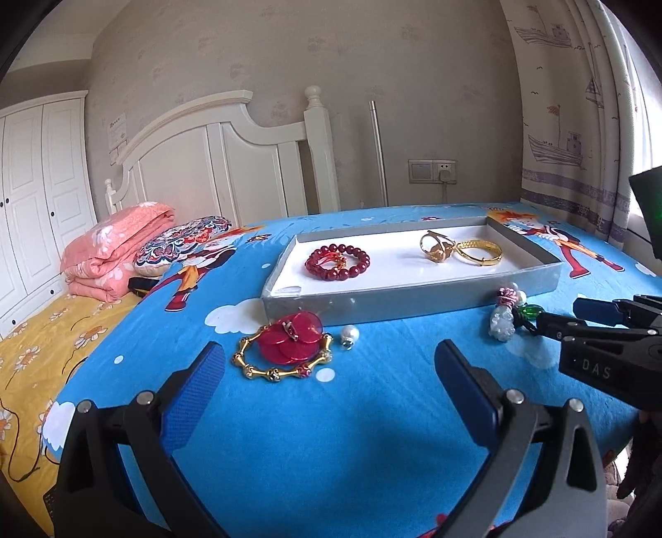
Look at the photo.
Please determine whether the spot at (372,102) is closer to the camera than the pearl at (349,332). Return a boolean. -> False
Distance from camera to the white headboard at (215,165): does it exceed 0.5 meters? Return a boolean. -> True
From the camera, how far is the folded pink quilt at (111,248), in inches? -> Estimated at 28.1 inches.
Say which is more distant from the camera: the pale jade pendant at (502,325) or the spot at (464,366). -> The pale jade pendant at (502,325) is further away.
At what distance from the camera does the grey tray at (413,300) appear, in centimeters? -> The grey tray at (413,300) sits about 19.3 centimeters away.
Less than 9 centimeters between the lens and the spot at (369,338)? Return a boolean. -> False
